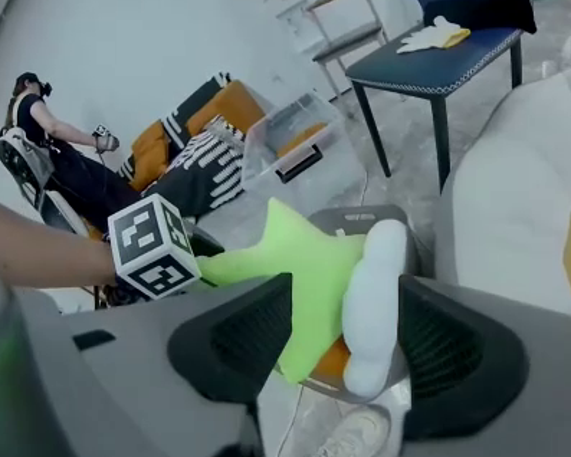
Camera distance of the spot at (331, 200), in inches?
34.0 in.
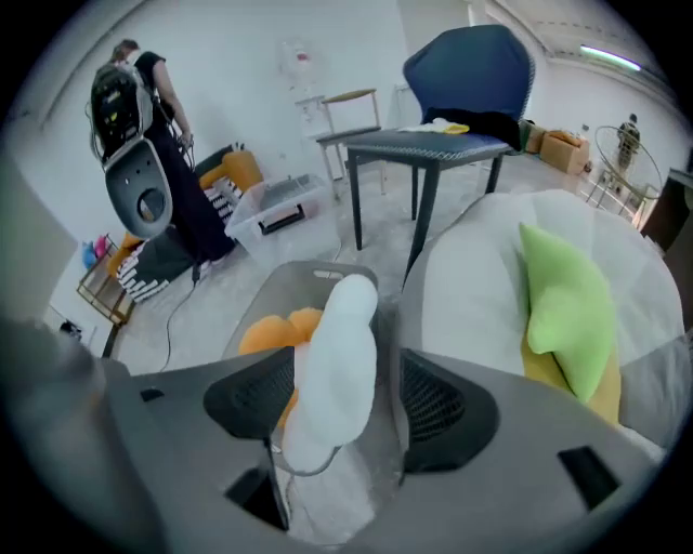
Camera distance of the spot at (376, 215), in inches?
33.8 in.
